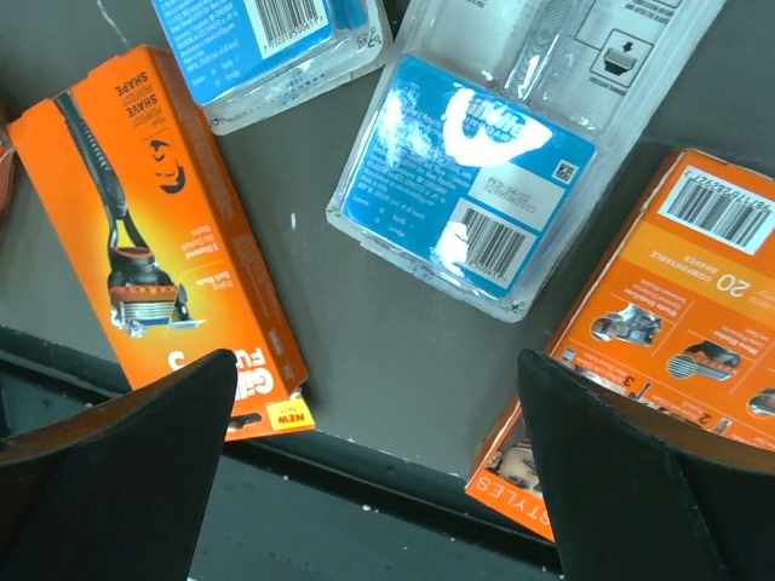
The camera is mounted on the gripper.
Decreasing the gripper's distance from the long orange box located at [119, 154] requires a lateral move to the left.
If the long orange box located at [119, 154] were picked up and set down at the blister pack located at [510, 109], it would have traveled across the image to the right.
